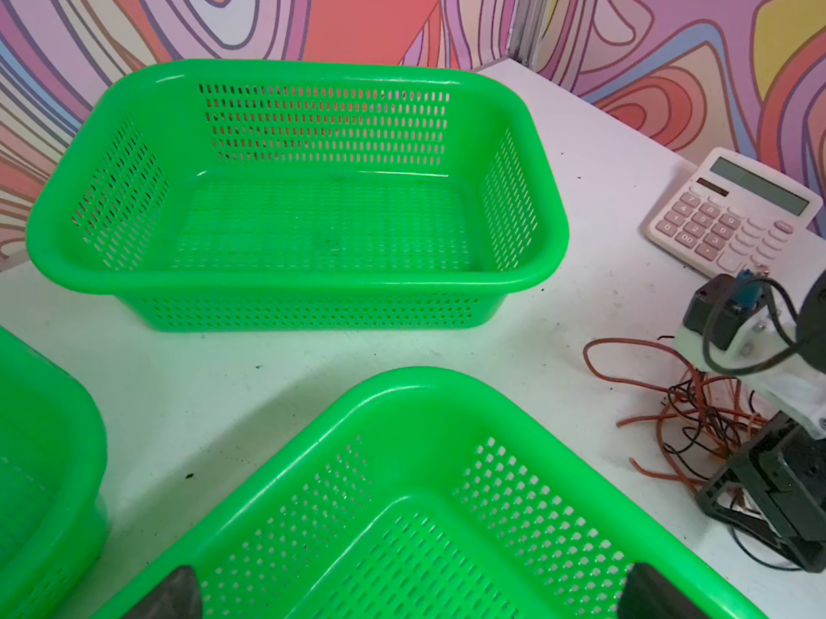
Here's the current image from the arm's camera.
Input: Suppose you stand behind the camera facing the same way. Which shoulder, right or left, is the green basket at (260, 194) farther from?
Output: right
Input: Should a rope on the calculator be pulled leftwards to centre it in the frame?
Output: yes
